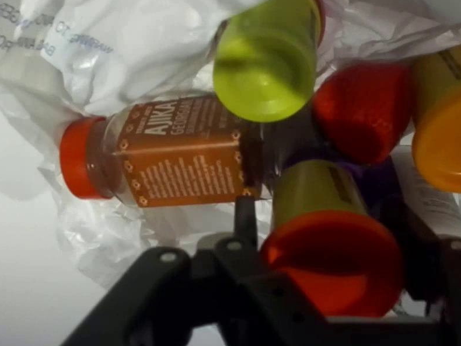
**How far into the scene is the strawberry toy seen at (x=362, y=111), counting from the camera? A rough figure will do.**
18 centimetres

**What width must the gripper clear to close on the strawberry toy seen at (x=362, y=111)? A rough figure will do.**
4 centimetres

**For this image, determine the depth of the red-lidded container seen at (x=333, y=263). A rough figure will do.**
14 centimetres

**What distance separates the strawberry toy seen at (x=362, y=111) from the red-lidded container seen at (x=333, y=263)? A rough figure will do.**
7 centimetres

